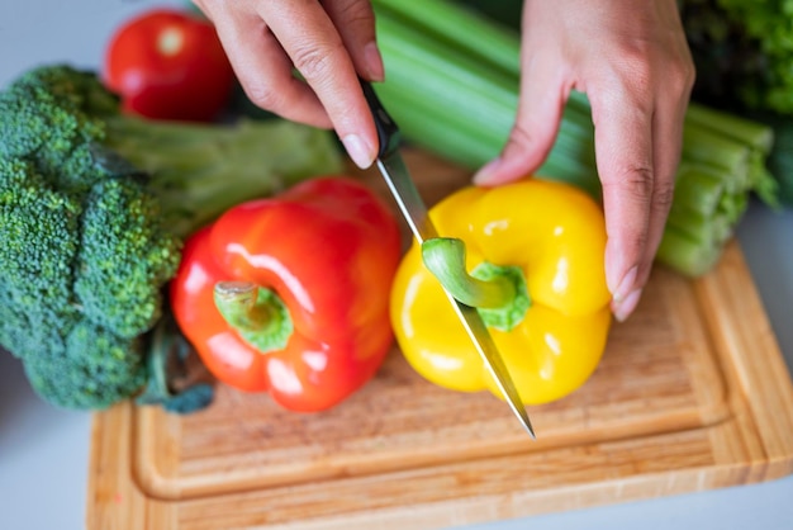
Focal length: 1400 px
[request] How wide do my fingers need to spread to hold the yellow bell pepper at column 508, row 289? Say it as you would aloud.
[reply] Eight centimetres.
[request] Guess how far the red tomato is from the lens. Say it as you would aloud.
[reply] Sixty-three centimetres.
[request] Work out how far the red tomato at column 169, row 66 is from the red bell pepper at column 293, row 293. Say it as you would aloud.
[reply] Seventeen centimetres.
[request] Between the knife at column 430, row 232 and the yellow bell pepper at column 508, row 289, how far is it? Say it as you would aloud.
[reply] Four centimetres.
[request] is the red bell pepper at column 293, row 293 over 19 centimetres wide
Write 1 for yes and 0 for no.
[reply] 0
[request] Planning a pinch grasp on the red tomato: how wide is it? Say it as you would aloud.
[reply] Six centimetres.
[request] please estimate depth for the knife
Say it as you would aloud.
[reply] Fifty-one centimetres.
